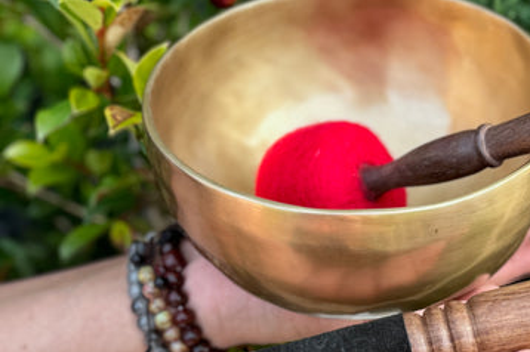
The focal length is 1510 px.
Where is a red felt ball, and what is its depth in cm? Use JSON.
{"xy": [324, 167], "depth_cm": 64.0}
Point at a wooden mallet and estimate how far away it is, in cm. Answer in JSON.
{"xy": [461, 337], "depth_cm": 57.8}
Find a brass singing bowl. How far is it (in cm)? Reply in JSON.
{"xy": [376, 90], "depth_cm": 74.0}
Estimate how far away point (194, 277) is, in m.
0.718
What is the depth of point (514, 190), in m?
0.591
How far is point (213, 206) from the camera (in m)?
0.590
